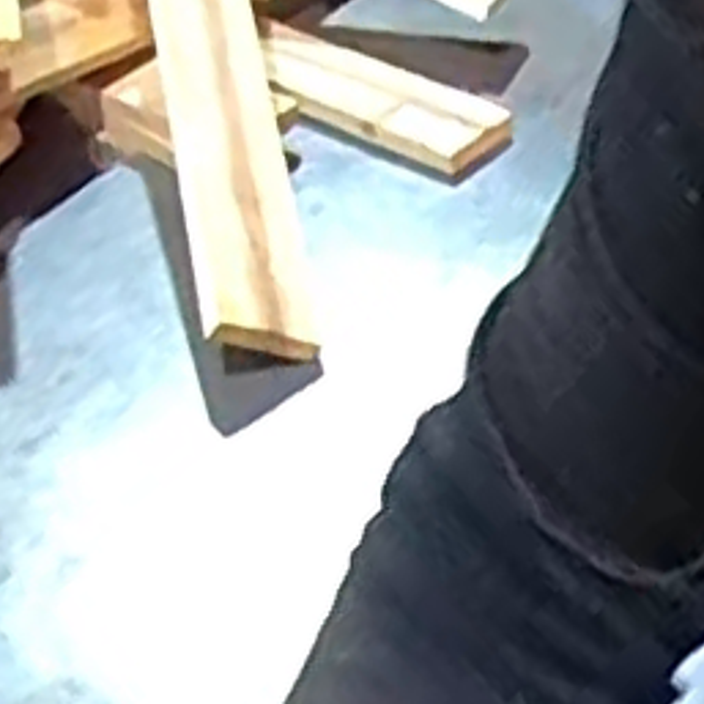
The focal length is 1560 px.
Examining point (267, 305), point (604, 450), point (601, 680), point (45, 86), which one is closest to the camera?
point (604, 450)

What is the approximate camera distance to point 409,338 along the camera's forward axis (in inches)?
31.40

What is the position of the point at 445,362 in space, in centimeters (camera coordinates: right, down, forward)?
(4.7, 0.5, 79.8)

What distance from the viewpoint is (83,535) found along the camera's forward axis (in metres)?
0.69

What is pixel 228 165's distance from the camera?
800mm

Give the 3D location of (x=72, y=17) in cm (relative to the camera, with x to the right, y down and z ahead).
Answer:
(-16.8, -20.1, 92.9)

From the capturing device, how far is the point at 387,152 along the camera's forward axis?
920 millimetres

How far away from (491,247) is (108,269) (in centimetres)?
21.2

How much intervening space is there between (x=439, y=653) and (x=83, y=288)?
0.53 metres

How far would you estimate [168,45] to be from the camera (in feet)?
2.73

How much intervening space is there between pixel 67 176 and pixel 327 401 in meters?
0.29

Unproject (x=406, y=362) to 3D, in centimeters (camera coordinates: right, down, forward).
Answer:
(2.8, 0.5, 79.2)

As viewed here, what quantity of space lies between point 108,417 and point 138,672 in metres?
0.16

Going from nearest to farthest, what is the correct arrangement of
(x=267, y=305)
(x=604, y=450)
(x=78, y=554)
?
1. (x=604, y=450)
2. (x=78, y=554)
3. (x=267, y=305)

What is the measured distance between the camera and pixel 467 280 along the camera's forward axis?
83.4 cm

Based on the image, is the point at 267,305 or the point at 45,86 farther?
the point at 45,86

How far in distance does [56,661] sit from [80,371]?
0.19 metres

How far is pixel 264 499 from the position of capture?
72.2 cm

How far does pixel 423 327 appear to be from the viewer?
0.81 meters

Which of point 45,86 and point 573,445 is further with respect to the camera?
point 45,86

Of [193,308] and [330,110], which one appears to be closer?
[193,308]

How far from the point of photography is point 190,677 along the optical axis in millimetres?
635

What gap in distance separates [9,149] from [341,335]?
23.9 cm
